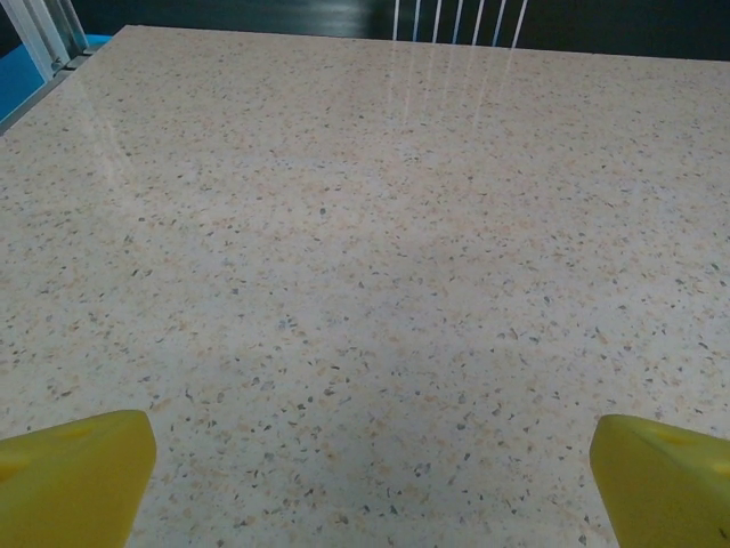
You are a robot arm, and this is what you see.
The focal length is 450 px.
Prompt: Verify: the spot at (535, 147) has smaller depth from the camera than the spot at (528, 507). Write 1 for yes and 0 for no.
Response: 0

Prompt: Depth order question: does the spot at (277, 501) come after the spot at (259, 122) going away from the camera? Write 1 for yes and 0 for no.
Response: 0

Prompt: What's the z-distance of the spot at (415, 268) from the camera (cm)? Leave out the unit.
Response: 22.3

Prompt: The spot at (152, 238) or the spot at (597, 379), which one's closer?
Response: spot at (597, 379)

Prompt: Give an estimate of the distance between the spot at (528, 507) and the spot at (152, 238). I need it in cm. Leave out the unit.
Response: 21.0

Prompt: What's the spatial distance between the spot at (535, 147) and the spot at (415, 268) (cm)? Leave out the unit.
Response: 14.3

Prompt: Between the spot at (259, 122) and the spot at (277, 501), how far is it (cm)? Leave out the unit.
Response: 24.5

